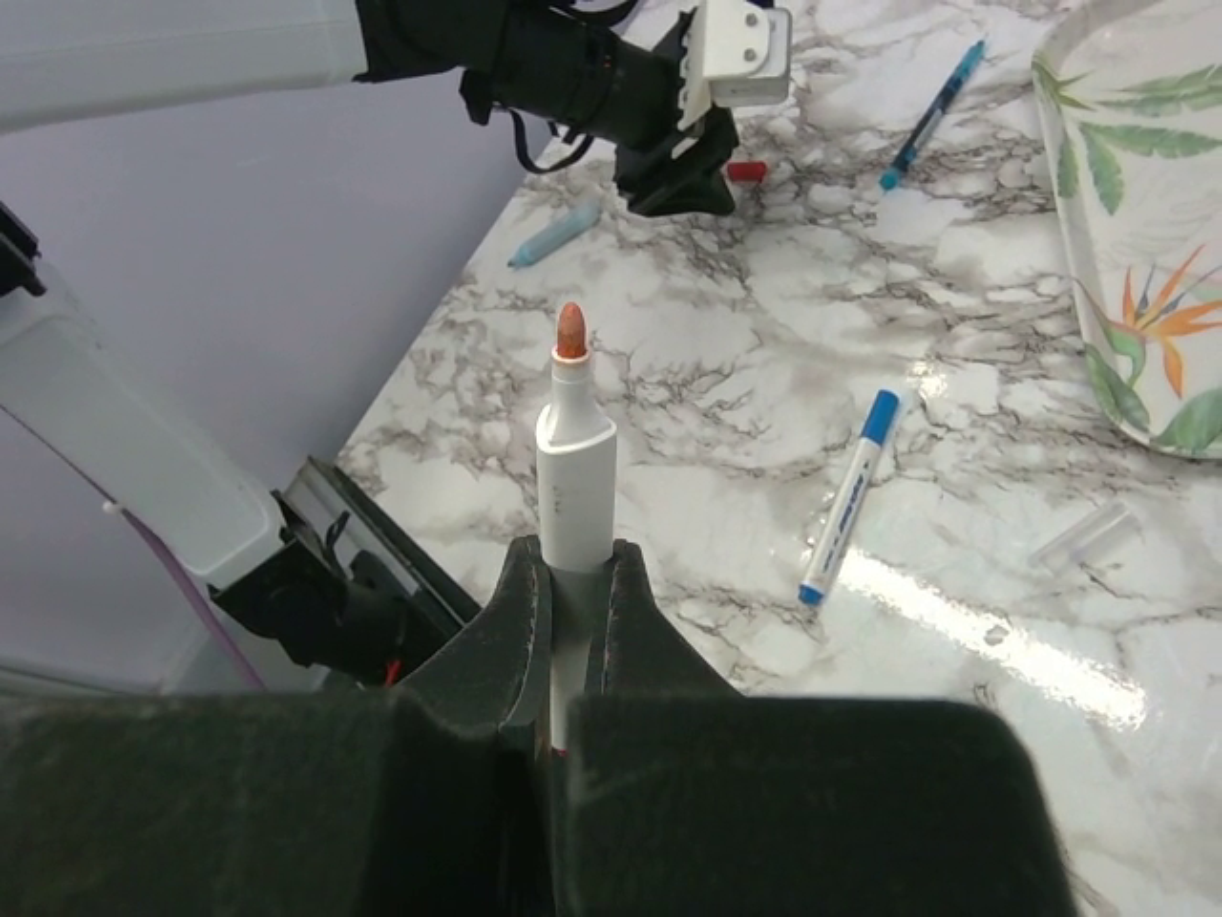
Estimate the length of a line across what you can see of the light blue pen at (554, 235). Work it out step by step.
True size ≈ 10.2 cm
Edges: (510, 266), (600, 205)
Size in the image = √((600 − 510)² + (266 − 205)²) = 109 px
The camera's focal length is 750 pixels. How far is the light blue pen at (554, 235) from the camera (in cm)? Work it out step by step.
Distance = focal length × true size ÷ size in the image = 750 × 10.2 ÷ 109 = 70.2 cm
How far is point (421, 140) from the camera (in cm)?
73.7
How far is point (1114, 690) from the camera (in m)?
0.294
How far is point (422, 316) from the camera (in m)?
0.802
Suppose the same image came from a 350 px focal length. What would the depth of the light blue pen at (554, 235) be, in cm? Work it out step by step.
Distance = focal length × true size ÷ size in the image = 350 × 10.2 ÷ 109 = 32.8 cm
